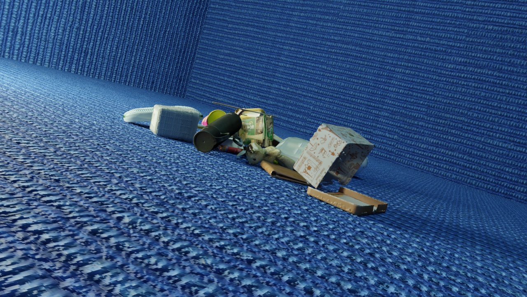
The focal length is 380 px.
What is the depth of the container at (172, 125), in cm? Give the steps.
Opposite edges: (151, 116), (197, 126)
Physical size across the view ≈ 13.5 cm
Apparent size = sqrt((197 - 151)^2 + (126 - 116)^2) = 47 px
Distance from the camera = focal length * physical size / apparent size = 380 * 13.5 / 47 = 109.1 cm
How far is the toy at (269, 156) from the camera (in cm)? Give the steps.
Opposite edges: (245, 154), (294, 161)
Physical size across the view ≈ 13.7 cm
Apparent size = sqrt((294 - 245)^2 + (161 - 154)^2) = 49 px
Distance from the camera = focal length * physical size / apparent size = 380 * 13.7 / 49 = 106.2 cm
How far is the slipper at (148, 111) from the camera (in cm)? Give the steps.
Opposite edges: (123, 115), (199, 112)
Physical size across the view ≈ 23.9 cm
Apparent size = sqrt((199 - 123)^2 + (115 - 112)^2) = 76 px
Distance from the camera = focal length * physical size / apparent size = 380 * 23.9 / 76 = 119.5 cm
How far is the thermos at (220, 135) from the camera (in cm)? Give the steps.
Opposite edges: (195, 147), (239, 116)
Physical size across the view ≈ 15.5 cm
Apparent size = sqrt((239 - 195)^2 + (147 - 116)^2) = 54 px
Distance from the camera = focal length * physical size / apparent size = 380 * 15.5 / 54 = 109.1 cm
